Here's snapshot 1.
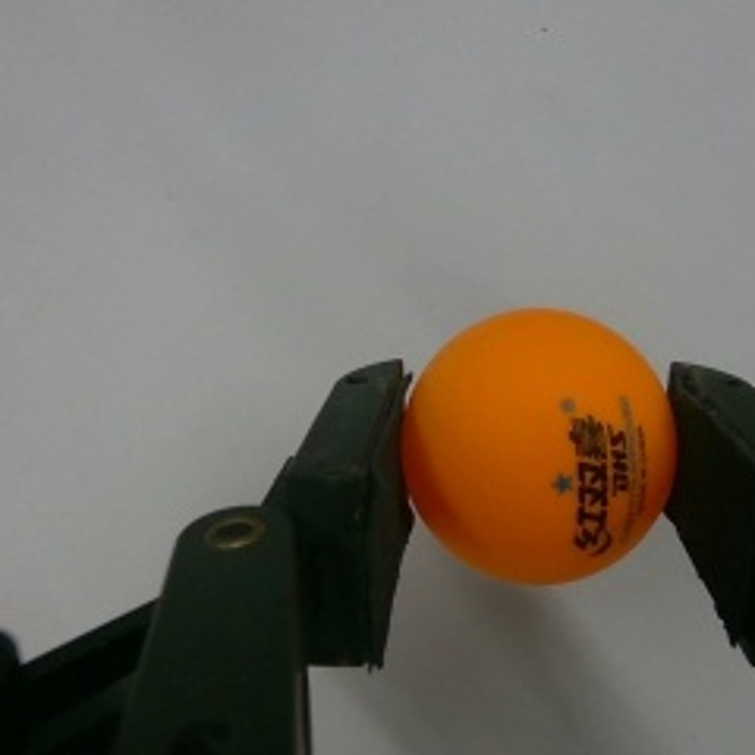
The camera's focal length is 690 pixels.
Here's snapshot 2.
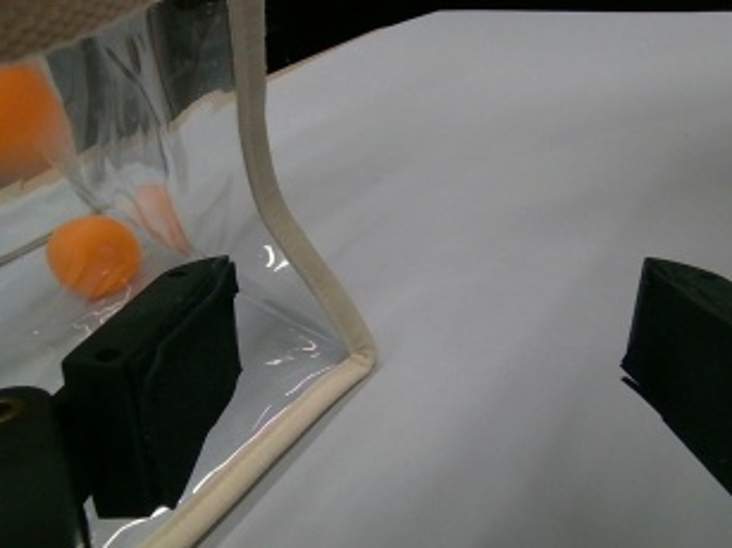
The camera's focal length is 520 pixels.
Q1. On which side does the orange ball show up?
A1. left

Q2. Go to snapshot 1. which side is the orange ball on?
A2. right

